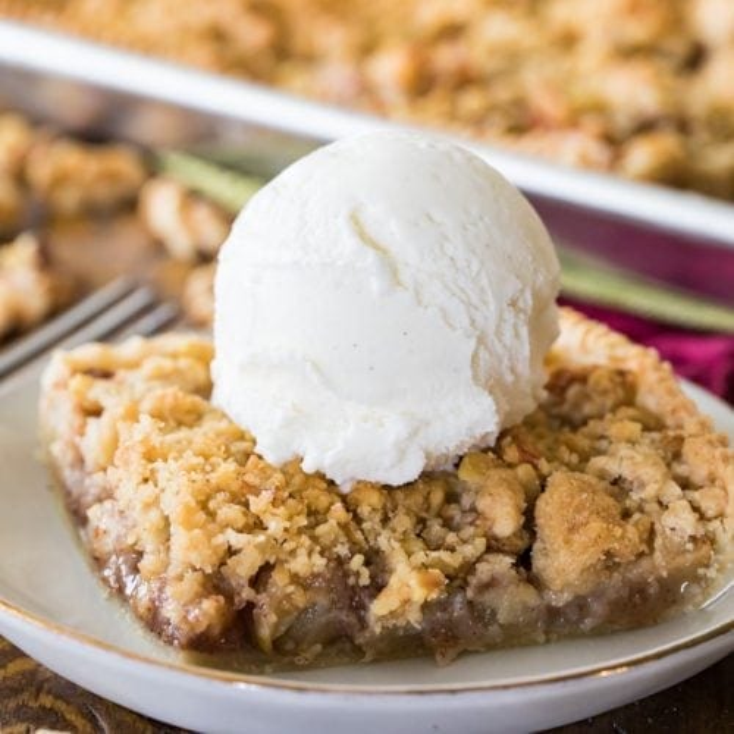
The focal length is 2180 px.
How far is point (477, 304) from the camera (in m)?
0.336
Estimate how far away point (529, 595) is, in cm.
32.5
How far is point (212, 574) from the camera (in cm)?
32.0
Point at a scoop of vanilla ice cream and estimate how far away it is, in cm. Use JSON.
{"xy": [383, 309], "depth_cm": 33.3}
